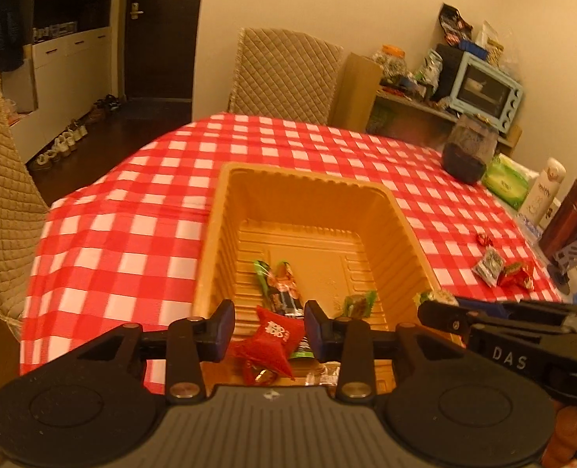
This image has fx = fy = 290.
Query: Compute the depth of the small green candy located at x=359, y=303 in camera coordinates. Roughly is fine.
Result: ~0.28 m.
Query: how far between the surface at x=79, y=118 and the yellow plastic tray located at x=306, y=174
Roughly is fine.
Result: ~2.66 m.
Query: The surface at x=371, y=228 is less than 0.85 m from camera, true? (yes/no)
Result: Yes.
